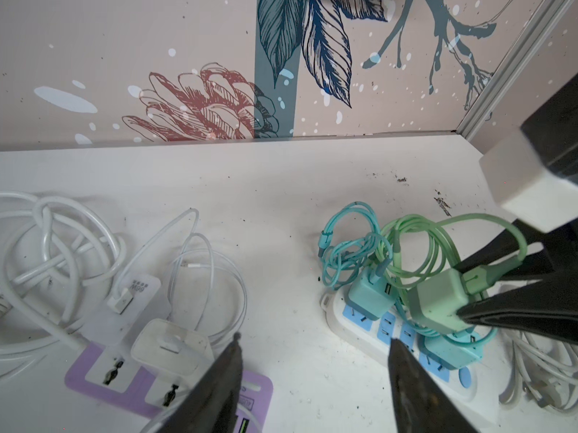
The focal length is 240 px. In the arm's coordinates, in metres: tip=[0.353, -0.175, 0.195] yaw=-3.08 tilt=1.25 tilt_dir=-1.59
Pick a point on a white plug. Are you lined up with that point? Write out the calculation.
White plug: pixel (171, 345)
Spot straight below the gripper: (268, 416)
Gap right in the image ≈ -0.077 m
Gap up in the image ≈ 0.024 m
Image right, in the arm's axes = (cos(yaw), sin(yaw)) = (cos(-3.08), sin(-3.08)) = (-0.998, -0.062)
Image up, in the arm's axes = (-sin(yaw), cos(yaw)) = (0.062, -0.998)
Move = gap right · image right + gap up · image up = -0.077 · (-0.998, -0.062) + 0.024 · (0.062, -0.998) = (0.078, -0.019) m
New position = tip + move = (0.353, -0.175) + (0.078, -0.019) = (0.431, -0.194) m
Length of the move = √(0.078² + (-0.019)²) = 0.080 m
Lined up (within 0.02 m)? 0.080 ≥ 0.02, so no
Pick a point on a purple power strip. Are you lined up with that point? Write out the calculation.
Purple power strip: pixel (92, 371)
Spot straight below the gripper: (268, 416)
Gap right in the image ≈ -0.143 m
Gap up in the image ≈ 0.019 m
Image right, in the arm's axes = (cos(yaw), sin(yaw)) = (cos(-3.08), sin(-3.08)) = (-0.998, -0.062)
Image up, in the arm's axes = (-sin(yaw), cos(yaw)) = (0.062, -0.998)
Move = gap right · image right + gap up · image up = -0.143 · (-0.998, -0.062) + 0.019 · (0.062, -0.998) = (0.144, -0.010) m
New position = tip + move = (0.353, -0.175) + (0.144, -0.010) = (0.497, -0.185) m
Length of the move = √(0.144² + (-0.010)²) = 0.144 m
Lined up (within 0.02 m)? 0.144 ≥ 0.02, so no
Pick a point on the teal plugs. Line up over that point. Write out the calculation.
Teal plugs: pixel (454, 353)
Spot straight below the gripper: (268, 416)
Gap right in the image ≈ 0.168 m
Gap up in the image ≈ 0.042 m
Image right, in the arm's axes = (cos(yaw), sin(yaw)) = (cos(-3.08), sin(-3.08)) = (-0.998, -0.062)
Image up, in the arm's axes = (-sin(yaw), cos(yaw)) = (0.062, -0.998)
Move = gap right · image right + gap up · image up = 0.168 · (-0.998, -0.062) + 0.042 · (0.062, -0.998) = (-0.165, -0.052) m
New position = tip + move = (0.353, -0.175) + (-0.165, -0.052) = (0.188, -0.227) m
Length of the move = √((-0.165)² + (-0.052)²) = 0.173 m
Already lined up (within 0.02 m)? 0.173 ≥ 0.02, so no
